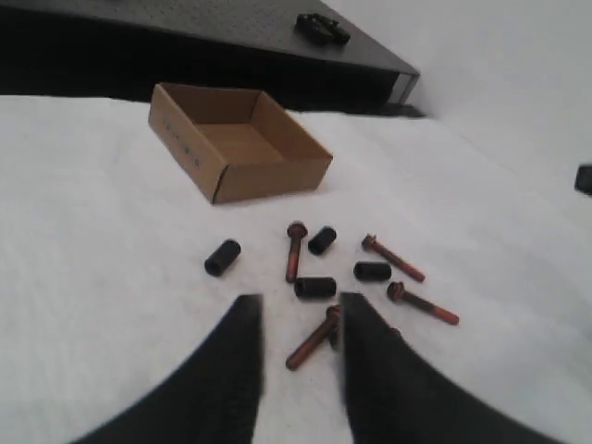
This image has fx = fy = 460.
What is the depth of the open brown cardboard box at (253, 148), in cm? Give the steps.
Physical size ≈ 18.8 cm
Opposite edges: (161, 141), (331, 154)
Size in pixels = √((331 - 161)² + (154 - 141)²) = 170 px
Depth = focal length · physical size / size in pixels = 460 · 18.8 / 170 = 50.9 cm
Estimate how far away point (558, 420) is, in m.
0.379
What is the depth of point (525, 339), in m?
0.449
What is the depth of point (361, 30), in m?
1.035
